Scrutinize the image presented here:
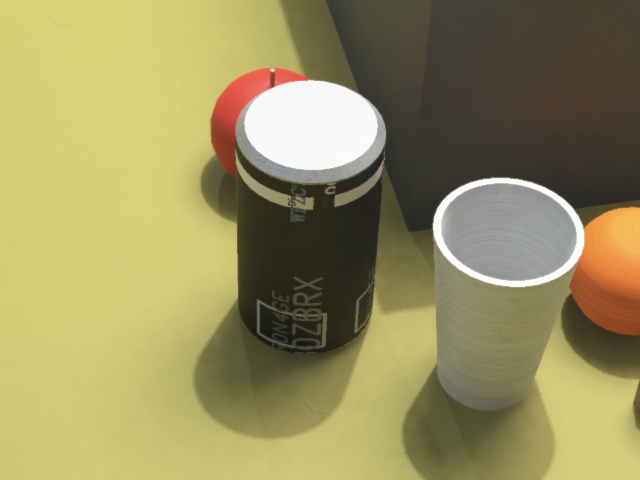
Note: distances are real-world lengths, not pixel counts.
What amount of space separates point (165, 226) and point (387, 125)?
5.04 inches

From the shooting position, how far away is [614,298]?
724 mm

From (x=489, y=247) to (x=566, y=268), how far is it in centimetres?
6.5

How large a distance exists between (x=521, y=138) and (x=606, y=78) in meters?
0.051

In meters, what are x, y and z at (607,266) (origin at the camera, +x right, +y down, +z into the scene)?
(0.134, 0.012, 0.724)

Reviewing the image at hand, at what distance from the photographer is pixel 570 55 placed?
29.07 inches

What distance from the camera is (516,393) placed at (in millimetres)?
718

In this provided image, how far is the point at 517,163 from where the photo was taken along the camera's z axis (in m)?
0.784

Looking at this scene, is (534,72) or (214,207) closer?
(534,72)

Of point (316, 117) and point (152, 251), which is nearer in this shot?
point (316, 117)

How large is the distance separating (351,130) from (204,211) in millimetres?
157

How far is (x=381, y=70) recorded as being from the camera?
0.814 m

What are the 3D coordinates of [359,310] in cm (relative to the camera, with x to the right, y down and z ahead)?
(1.9, 3.3, 73.4)

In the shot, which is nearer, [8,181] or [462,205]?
[462,205]

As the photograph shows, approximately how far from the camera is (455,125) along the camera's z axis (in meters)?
0.755

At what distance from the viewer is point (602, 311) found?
0.732 m

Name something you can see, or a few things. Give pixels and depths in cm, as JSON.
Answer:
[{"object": "can", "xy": [308, 215], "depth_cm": 67.1}]

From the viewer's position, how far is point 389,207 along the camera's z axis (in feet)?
2.675
